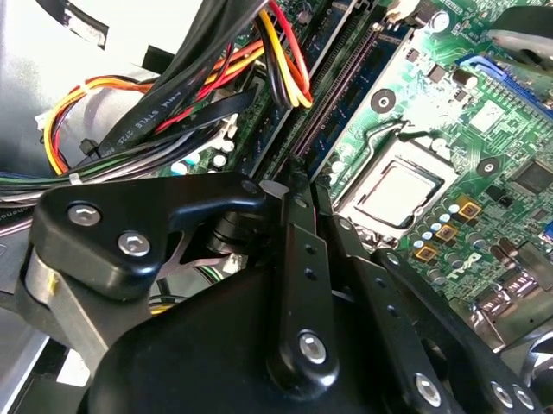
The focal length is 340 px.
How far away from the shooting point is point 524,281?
227 mm

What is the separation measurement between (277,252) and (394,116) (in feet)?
0.350

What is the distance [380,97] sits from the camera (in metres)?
0.160

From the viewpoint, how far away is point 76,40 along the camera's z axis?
0.526 ft

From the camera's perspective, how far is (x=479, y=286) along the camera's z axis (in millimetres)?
241

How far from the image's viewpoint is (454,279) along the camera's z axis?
0.235 metres

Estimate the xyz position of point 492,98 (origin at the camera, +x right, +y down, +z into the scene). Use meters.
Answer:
(0.105, -0.051, 0.163)

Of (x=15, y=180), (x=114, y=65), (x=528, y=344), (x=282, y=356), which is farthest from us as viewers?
(x=528, y=344)

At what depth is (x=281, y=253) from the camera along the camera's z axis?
0.302ft

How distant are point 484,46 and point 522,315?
175mm

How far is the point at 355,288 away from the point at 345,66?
99mm

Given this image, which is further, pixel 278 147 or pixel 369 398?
pixel 278 147

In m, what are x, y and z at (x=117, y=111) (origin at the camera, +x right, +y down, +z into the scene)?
(-0.081, -0.048, 0.175)

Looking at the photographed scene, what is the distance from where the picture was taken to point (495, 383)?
3.13 inches

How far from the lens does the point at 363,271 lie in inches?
3.78

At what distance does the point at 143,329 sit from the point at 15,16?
17.0cm

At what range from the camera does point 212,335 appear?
0.214 feet

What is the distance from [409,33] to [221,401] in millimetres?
136

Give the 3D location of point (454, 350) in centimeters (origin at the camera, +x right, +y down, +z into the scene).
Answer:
(4.8, 3.9, 9.0)

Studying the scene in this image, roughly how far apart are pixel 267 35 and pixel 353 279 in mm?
70

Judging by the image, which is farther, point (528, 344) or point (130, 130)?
point (528, 344)

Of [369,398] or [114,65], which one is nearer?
[369,398]

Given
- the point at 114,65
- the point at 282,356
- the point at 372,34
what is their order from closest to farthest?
the point at 282,356, the point at 372,34, the point at 114,65
